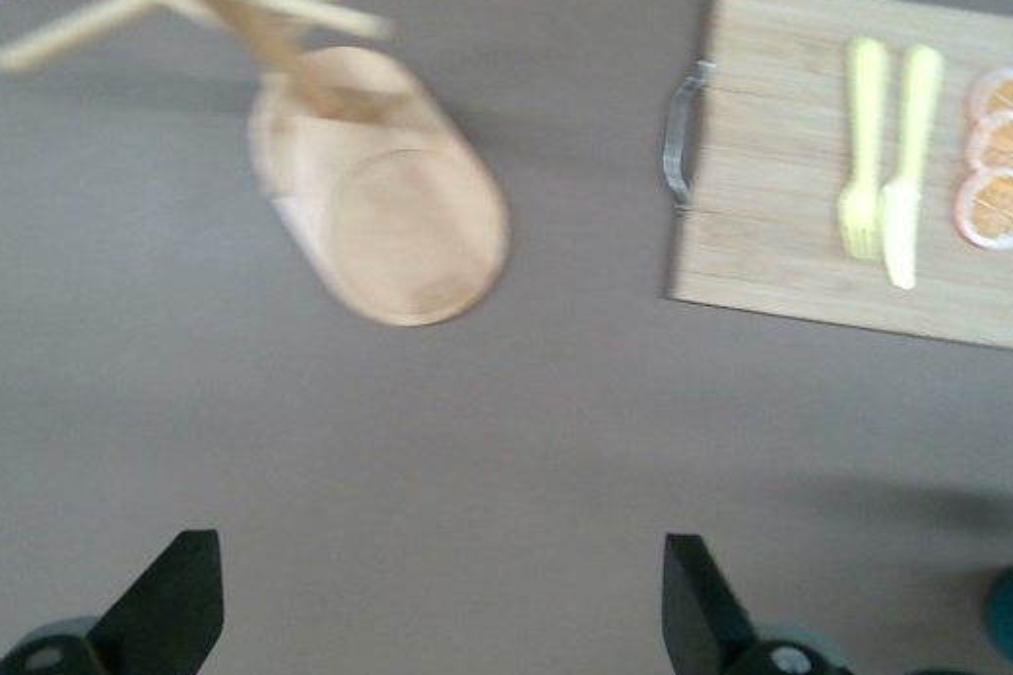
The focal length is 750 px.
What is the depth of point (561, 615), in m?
0.560
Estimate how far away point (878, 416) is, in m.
0.559
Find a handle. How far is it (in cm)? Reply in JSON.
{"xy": [924, 63], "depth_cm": 53.8}
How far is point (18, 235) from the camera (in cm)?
56.2
